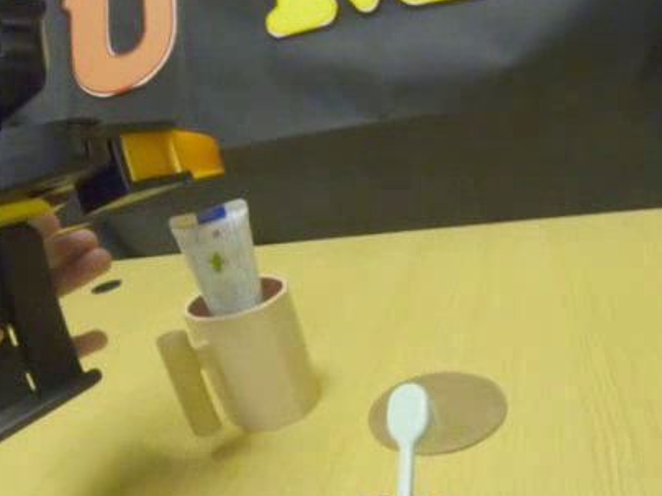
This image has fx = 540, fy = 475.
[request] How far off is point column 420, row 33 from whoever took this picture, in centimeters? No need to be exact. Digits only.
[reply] 61
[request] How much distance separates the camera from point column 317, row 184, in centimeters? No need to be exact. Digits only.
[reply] 75
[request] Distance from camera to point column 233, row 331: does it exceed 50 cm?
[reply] No.
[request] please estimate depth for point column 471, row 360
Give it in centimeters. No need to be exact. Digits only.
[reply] 36
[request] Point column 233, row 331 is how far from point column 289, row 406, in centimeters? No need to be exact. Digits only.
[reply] 7
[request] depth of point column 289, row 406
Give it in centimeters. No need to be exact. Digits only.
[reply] 33
